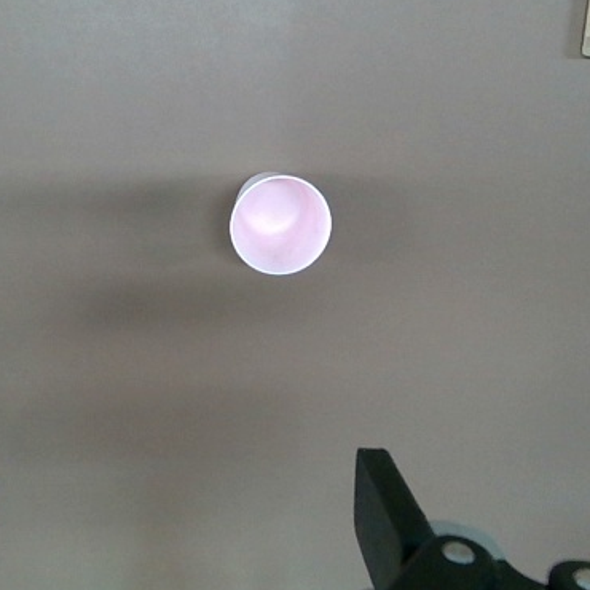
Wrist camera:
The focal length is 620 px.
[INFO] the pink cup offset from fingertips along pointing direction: 37.9cm
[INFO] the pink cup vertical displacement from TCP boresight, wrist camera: 3.2cm up
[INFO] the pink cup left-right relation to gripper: Right
